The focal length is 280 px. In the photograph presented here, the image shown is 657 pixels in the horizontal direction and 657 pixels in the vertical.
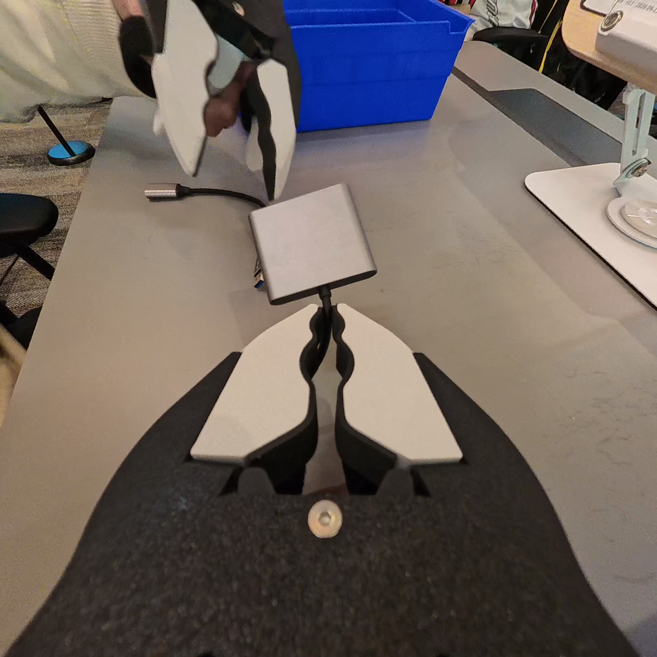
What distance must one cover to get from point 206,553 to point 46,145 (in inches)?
105.66

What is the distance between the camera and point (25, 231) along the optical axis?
0.317 metres

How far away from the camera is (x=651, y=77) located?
0.650 ft

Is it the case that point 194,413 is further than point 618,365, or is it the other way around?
point 618,365

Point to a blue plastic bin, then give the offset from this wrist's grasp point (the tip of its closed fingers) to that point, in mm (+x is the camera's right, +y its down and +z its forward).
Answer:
(373,64), offset (54, -306, 185)

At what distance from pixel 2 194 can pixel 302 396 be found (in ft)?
1.668

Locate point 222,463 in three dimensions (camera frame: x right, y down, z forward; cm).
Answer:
(-2.4, 3.1, 6.2)

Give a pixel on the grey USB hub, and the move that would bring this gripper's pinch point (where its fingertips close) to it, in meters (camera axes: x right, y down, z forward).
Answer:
(309, 245), offset (-0.009, -0.033, -0.002)

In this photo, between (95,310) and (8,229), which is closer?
(95,310)

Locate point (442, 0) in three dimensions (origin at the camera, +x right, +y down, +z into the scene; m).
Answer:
(0.275, -0.791, 0.665)

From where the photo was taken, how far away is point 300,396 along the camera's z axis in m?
0.078

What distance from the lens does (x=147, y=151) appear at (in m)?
0.338

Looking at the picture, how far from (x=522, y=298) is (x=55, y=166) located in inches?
94.67

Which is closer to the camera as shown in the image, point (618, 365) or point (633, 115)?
point (618, 365)

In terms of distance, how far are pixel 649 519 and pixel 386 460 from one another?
0.203 metres

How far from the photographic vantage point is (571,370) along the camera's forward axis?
201 mm

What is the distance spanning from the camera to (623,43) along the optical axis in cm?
19.9

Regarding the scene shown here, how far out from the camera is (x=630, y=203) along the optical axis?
0.294 meters

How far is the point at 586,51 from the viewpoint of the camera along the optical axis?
9.10 inches
